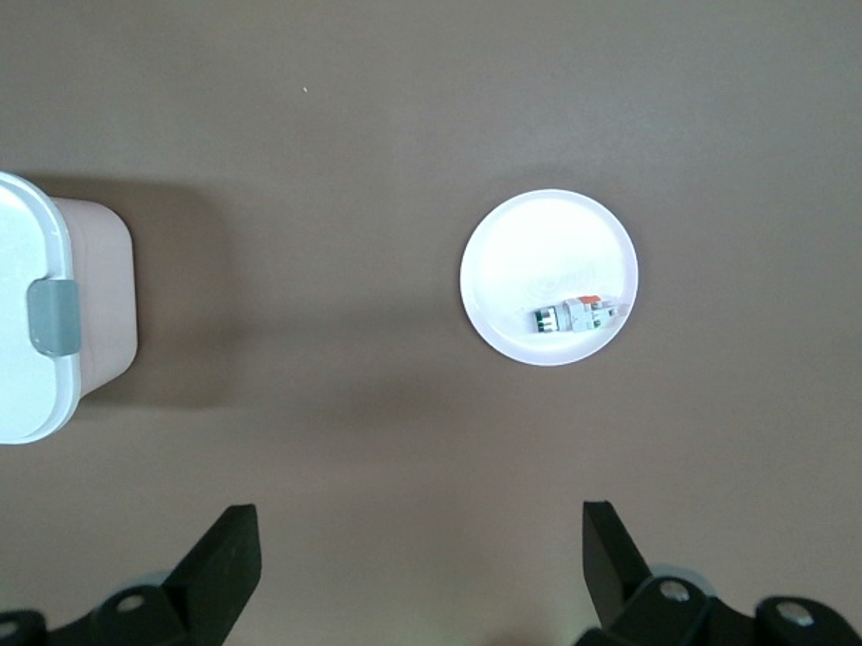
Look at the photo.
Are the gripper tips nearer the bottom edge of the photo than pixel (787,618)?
no
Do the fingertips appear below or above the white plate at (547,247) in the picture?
below
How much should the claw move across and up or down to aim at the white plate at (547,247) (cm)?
11 cm right, then 8 cm up
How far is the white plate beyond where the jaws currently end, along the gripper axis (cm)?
43 cm
